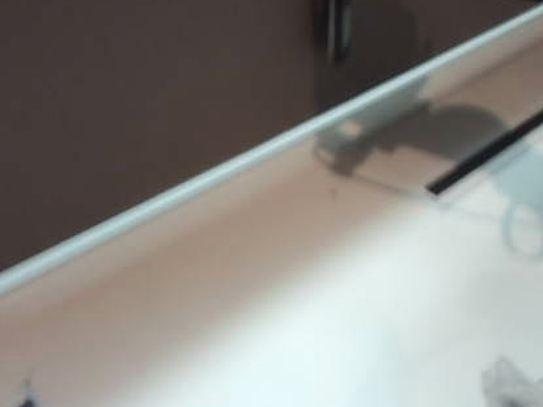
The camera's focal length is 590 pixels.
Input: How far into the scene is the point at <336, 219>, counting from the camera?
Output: Approximately 0.467 metres.
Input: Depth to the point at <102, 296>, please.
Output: Approximately 0.425 metres.
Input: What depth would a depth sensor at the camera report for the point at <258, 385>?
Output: Approximately 0.363 metres.
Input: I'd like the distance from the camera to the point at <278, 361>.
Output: Approximately 0.375 metres.
